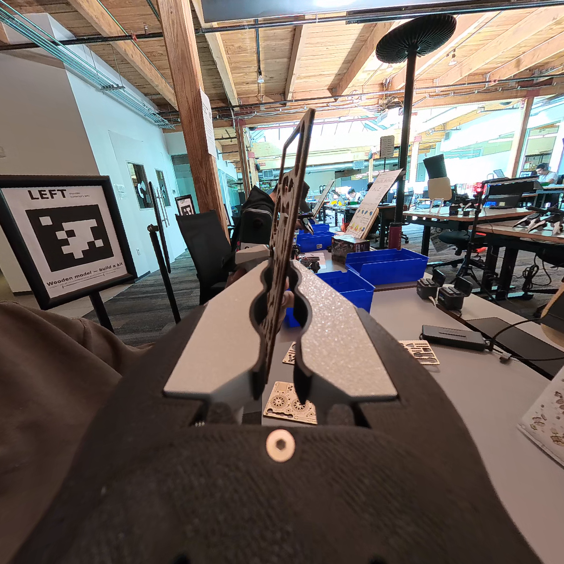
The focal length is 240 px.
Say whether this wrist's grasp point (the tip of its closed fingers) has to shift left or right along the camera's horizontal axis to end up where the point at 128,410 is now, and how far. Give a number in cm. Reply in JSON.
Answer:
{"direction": "left", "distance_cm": 3.9}

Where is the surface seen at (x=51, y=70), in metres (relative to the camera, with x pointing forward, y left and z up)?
(2.986, 2.904, 2.674)

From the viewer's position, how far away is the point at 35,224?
0.55m

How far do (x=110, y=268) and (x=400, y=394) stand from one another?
84.6 cm

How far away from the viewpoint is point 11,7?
2.44m

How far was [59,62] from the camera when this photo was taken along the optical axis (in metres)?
2.98

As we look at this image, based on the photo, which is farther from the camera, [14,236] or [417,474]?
[14,236]

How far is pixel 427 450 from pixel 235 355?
0.05 m

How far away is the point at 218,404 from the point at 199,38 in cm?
518.9

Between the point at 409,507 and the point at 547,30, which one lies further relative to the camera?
the point at 547,30

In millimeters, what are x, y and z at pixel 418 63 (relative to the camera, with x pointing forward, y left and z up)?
(4530, -2618, 4182)

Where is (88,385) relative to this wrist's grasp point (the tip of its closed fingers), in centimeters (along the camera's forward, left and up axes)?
(17.4, 26.7, -15.7)

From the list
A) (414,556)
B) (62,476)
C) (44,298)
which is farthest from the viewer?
(44,298)

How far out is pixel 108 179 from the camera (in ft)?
2.18

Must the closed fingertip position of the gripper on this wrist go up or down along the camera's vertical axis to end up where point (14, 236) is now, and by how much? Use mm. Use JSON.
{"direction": "up", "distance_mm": 86}

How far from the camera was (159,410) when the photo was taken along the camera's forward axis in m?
0.06

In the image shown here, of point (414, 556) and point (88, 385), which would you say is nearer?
point (414, 556)

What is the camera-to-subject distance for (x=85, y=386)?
0.32 m

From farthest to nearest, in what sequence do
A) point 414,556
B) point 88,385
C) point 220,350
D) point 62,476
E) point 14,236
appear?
point 14,236
point 88,385
point 62,476
point 220,350
point 414,556

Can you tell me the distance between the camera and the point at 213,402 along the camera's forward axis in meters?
0.06

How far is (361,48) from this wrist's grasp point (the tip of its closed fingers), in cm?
590.0

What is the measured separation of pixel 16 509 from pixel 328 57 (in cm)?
610.5

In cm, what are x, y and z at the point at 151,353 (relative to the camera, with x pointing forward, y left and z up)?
(7.5, 4.1, -2.3)

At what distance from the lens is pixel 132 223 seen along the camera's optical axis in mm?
4051

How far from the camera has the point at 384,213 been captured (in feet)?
14.24

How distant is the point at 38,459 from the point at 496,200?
364.1cm

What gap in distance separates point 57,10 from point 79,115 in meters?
1.04
